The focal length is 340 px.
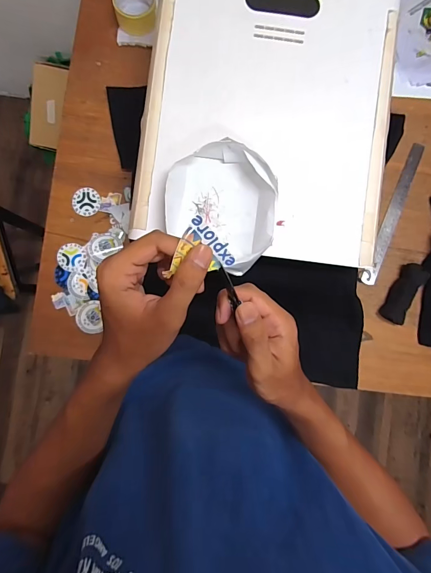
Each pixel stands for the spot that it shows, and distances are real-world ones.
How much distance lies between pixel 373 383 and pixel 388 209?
0.367 meters

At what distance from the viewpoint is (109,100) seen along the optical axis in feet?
2.225

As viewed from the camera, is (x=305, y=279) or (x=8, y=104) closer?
(x=305, y=279)

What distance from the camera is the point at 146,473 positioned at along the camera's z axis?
0.294 meters

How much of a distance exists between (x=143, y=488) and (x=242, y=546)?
0.283ft

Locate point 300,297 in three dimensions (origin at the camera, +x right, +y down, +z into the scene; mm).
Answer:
(168, 21, 672)

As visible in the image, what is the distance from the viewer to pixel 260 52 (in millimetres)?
536

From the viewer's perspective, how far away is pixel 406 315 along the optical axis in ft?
2.394

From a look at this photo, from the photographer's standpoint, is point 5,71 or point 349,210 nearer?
point 349,210

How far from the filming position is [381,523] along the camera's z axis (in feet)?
1.200

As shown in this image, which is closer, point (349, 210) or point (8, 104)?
point (349, 210)

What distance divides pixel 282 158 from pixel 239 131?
8.4cm

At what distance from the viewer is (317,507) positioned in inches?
11.90

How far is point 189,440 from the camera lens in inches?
13.01

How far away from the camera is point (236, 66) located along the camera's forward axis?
536mm

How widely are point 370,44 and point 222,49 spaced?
24.3cm

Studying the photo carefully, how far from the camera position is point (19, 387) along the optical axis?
4.657 feet

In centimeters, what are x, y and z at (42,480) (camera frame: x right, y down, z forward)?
(-15.7, 17.5, 30.7)

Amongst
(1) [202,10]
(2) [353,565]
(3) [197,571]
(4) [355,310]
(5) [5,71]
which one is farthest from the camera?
(5) [5,71]

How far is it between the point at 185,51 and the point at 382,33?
325mm

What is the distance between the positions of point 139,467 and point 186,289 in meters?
0.174

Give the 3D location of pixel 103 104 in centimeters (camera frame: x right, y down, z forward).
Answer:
(-23.6, -38.4, 67.9)

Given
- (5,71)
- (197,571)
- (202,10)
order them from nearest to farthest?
1. (197,571)
2. (202,10)
3. (5,71)
